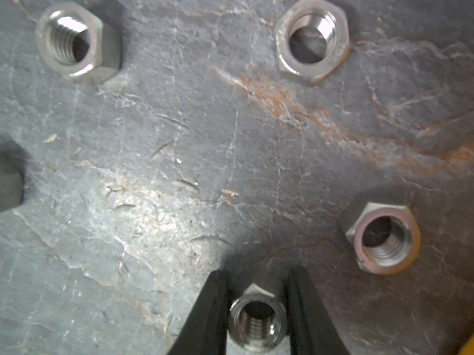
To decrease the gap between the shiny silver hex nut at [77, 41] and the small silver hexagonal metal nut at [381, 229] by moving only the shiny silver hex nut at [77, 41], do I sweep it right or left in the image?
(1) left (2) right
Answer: 2
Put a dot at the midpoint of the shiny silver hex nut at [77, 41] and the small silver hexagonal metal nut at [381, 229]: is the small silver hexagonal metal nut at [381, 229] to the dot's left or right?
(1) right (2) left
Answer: 1
